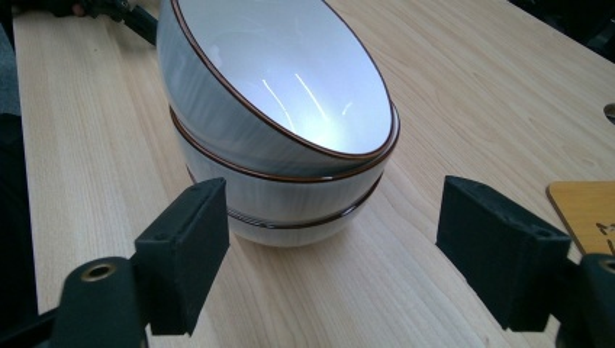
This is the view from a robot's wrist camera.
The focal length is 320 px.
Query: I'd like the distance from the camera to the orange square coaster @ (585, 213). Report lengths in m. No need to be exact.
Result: Roughly 0.24 m.
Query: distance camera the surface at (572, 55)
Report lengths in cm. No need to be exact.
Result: Roughly 38 cm from the viewpoint.
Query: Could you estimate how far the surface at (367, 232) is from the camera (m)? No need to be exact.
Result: I'd estimate 0.22 m.
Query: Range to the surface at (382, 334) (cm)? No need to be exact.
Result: About 18 cm.
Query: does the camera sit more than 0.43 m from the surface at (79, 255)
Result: no
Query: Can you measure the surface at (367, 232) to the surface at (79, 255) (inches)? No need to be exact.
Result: Straight line: 7 in.
